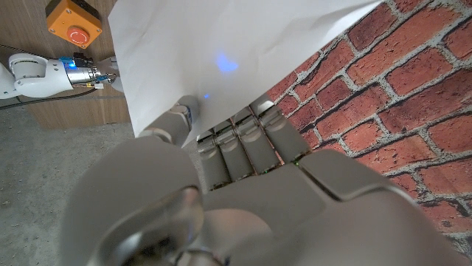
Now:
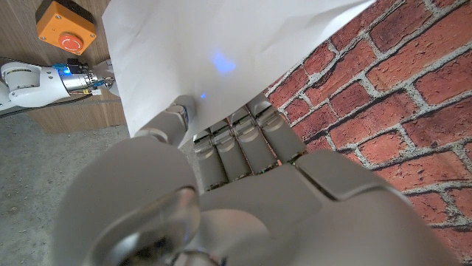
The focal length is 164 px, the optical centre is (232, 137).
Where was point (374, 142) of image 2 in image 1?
[355, 131]
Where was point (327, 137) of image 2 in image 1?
[315, 129]
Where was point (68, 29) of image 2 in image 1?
[77, 23]
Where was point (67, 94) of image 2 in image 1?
[70, 87]
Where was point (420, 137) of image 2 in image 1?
[393, 124]
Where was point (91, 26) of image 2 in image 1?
[98, 21]
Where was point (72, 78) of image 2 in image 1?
[77, 72]
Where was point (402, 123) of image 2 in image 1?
[377, 113]
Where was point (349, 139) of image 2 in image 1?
[334, 130]
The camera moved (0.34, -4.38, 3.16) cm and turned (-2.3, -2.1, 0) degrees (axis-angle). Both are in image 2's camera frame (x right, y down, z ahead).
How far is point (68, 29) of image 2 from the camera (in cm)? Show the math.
Same point in image 1: (77, 23)
Lens distortion: small, but non-square pixels can throw off triangulation
Depth ≈ 33.5 cm
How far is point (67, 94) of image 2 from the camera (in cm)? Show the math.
Same point in image 1: (70, 87)
Lens distortion: small
With the camera's turn undone = (70, 87) rotated by (2.3, 2.1, 0) degrees = (80, 82)
Disparity in x = 80 - 67 = 13 px
Pixels from centre = 80 - 232 = -152 px
Depth = (focal length × move right - pixels from centre × move ahead) / disparity = (164 × 0.34 - (-152) × 3.16) / 13 = (55.76 - (-480.32)) / 13 = 536.08 / 13 = 41.2 cm
